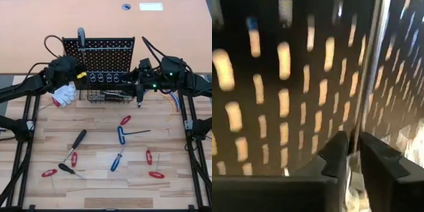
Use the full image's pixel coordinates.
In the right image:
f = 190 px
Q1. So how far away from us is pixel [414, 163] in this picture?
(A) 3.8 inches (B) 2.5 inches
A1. B

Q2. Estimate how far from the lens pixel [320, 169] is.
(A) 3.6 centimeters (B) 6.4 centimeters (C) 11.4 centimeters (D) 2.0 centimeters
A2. B

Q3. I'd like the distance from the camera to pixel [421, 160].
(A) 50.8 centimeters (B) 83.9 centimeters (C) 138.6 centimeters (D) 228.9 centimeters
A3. A

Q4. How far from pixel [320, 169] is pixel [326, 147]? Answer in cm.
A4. 2.1 centimeters

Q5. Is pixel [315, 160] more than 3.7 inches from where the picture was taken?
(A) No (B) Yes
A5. A

